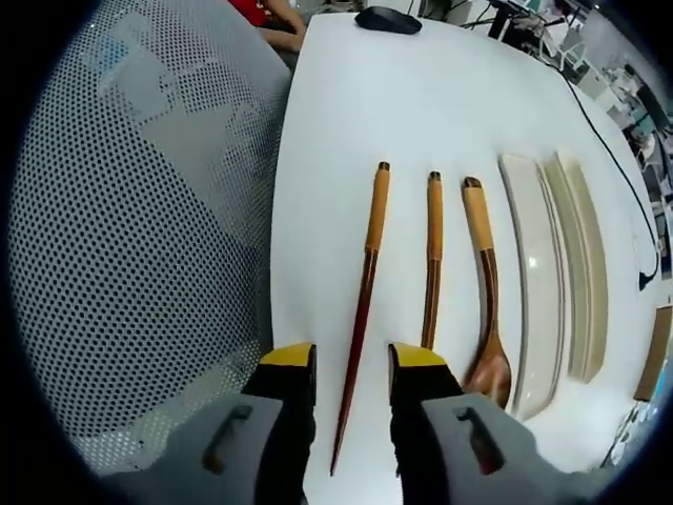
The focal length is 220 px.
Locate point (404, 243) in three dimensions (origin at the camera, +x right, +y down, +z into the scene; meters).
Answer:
(0.035, -0.002, 0.137)

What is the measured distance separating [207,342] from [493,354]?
0.18 m

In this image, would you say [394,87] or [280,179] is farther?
[394,87]

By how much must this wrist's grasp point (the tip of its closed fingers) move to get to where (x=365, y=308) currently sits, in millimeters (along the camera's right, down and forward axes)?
(-1, -18, 0)

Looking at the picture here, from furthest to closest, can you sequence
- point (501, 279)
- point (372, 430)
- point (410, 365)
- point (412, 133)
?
point (412, 133), point (501, 279), point (372, 430), point (410, 365)

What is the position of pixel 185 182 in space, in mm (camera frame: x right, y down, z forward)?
(-92, -36, 98)

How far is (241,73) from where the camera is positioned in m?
0.13

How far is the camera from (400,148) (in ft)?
0.50

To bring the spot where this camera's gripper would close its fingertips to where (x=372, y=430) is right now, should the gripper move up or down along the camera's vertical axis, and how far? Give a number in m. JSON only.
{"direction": "down", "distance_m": 0.067}

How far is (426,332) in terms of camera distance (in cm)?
12.3

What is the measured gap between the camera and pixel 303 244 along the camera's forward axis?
13.8 cm

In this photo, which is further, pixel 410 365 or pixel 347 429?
pixel 347 429

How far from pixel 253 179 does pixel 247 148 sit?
25 millimetres

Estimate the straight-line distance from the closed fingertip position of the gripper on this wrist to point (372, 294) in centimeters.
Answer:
2.7

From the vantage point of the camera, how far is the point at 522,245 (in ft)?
0.44

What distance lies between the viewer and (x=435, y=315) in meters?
0.12

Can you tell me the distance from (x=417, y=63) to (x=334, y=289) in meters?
0.26

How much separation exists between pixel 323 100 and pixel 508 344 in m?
0.25

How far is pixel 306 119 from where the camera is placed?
161 millimetres

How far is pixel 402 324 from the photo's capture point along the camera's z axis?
0.413 feet

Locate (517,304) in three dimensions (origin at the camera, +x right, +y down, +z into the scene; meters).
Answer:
(0.126, 0.043, 0.125)

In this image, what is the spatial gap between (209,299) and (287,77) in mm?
224

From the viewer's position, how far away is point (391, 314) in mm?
127

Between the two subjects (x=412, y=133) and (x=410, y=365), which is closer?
(x=410, y=365)

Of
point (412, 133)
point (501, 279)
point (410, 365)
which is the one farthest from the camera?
point (412, 133)

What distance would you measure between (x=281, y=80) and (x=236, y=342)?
0.781 feet

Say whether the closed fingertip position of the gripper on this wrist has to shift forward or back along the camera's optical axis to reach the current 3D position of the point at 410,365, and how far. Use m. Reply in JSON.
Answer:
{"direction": "back", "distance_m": 0.041}
